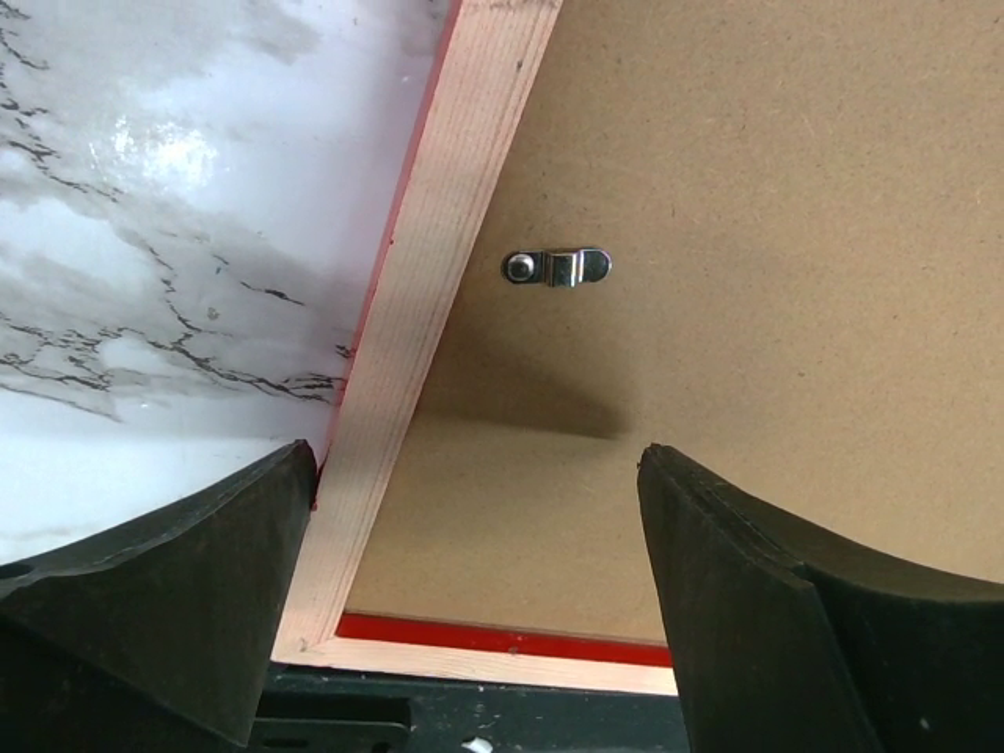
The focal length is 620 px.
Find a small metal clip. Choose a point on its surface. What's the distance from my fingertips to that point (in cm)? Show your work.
Where the fingertips would meet: pixel (479, 461), depth ≈ 14.9 cm
Small metal clip: pixel (559, 267), depth ≈ 13.7 cm
Ahead = object depth − fingertip depth = 13.7 − 14.9 = -1.2 cm
Right of the fingertips ≈ 1.8 cm
Down from the fingertips ≈ -4.5 cm
Total distance = √(ahead² + right² + down²) = √((-1.2)² + 1.8² + (-4.5)²) = 5.0 cm
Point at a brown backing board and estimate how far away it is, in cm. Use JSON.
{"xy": [782, 168], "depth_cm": 13.4}
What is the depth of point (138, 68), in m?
0.11
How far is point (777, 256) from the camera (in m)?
0.14
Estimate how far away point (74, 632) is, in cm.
6.4
